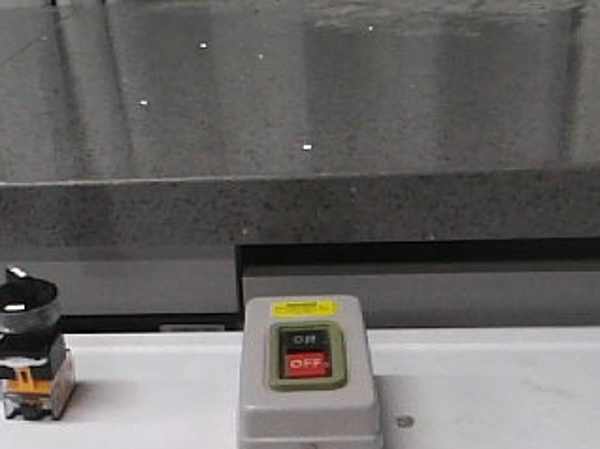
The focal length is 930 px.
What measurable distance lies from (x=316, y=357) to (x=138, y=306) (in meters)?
0.171

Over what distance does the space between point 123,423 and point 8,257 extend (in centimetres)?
13.4

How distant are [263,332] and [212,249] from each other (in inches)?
4.11

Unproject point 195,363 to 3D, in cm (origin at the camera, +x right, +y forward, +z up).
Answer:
(-5.7, 50.0, -7.5)

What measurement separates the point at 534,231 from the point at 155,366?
21.1 cm

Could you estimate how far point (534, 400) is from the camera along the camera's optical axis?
0.462 meters

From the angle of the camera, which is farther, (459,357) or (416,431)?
(459,357)

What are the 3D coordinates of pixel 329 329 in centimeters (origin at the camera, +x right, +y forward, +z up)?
(1.3, 42.4, -4.8)

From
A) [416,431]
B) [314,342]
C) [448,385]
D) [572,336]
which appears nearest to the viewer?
[314,342]

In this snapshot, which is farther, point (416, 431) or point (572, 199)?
point (572, 199)

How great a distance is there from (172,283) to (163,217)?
51mm

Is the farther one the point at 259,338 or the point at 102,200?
the point at 102,200

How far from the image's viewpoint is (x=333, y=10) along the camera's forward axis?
0.956 meters

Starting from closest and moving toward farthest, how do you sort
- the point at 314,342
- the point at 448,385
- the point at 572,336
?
1. the point at 314,342
2. the point at 448,385
3. the point at 572,336

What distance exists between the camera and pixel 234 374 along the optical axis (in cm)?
48.9

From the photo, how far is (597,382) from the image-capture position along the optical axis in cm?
47.8

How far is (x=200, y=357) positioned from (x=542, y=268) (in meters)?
0.191

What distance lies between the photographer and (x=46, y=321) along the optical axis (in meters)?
0.435

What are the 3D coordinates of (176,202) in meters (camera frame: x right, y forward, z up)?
(-0.066, 0.495, 0.012)

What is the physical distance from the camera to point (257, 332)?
1.407 ft

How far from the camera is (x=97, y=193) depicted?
19.43 inches

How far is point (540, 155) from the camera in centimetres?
50.4

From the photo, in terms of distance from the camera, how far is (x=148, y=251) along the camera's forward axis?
20.49 inches
